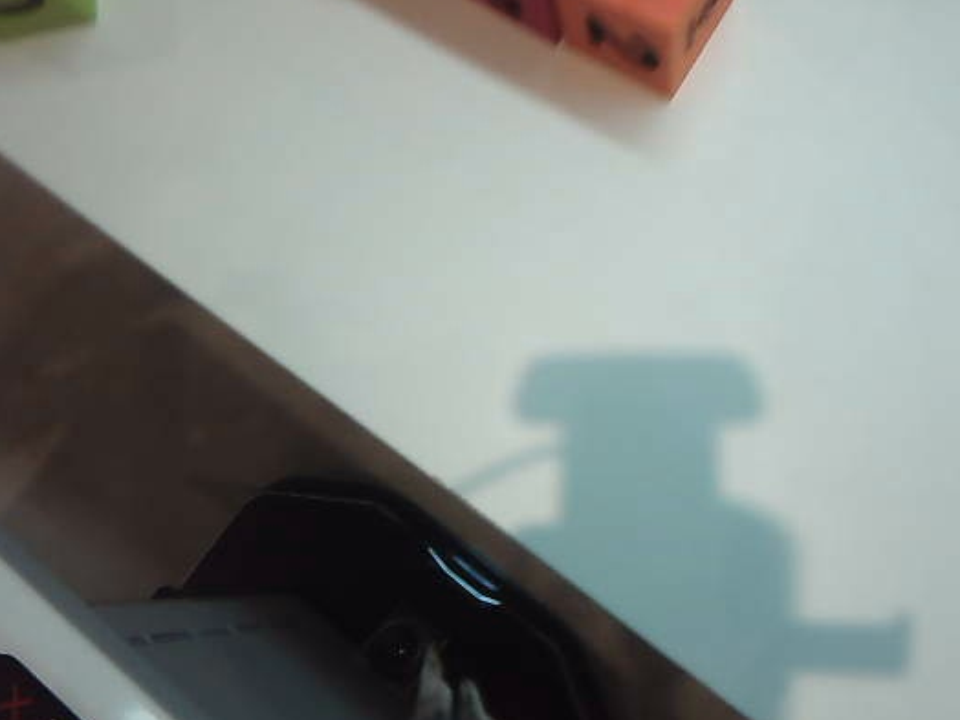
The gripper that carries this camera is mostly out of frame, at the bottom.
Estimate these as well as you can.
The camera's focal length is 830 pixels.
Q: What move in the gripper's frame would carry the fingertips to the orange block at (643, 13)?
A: Right 4.3 cm, then up 4.2 cm, then forward 25.2 cm.
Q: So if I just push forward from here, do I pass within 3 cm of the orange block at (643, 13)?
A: No.
